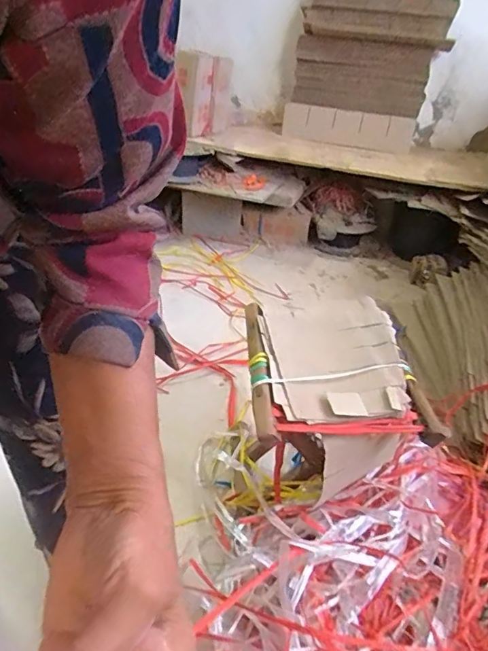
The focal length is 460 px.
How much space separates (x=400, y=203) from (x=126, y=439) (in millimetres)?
1369

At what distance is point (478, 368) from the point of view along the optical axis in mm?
927

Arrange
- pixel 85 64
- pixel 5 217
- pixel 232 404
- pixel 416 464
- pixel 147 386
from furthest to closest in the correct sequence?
1. pixel 232 404
2. pixel 416 464
3. pixel 5 217
4. pixel 147 386
5. pixel 85 64

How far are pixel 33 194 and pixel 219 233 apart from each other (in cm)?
146.9

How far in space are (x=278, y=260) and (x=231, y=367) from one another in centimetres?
62.7

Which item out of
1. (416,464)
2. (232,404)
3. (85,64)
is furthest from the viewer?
(232,404)

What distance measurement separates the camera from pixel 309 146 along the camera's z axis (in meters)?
1.782

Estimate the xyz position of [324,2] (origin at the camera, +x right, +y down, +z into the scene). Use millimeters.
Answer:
(262, -1050, 1507)

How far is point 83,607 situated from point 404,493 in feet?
1.856

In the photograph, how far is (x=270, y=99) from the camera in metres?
1.840

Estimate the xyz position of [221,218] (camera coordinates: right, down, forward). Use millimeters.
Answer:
(-83, -392, 1699)

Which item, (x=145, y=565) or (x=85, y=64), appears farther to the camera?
(x=145, y=565)

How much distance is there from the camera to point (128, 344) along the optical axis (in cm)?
28.5

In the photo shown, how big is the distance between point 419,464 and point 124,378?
23.63 inches

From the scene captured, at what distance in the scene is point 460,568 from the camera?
64.8cm

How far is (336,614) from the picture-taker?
1.999 ft

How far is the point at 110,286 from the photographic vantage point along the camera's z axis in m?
0.292

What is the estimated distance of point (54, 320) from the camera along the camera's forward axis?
0.292 m

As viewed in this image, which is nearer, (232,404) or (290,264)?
(232,404)

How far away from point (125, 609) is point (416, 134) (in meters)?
1.704

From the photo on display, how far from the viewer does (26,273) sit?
0.409 meters

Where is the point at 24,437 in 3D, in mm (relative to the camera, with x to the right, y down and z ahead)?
(-236, 120, 497)

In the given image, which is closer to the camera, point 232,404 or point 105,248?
point 105,248
